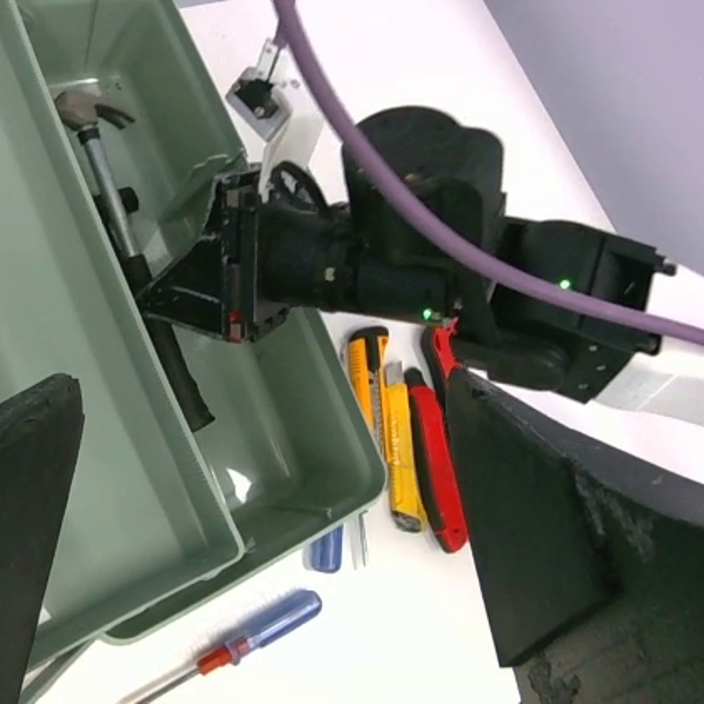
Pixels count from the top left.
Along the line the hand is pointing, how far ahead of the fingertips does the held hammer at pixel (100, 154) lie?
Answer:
34.9 cm
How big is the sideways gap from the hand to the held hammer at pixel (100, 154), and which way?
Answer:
left: 13.1 cm
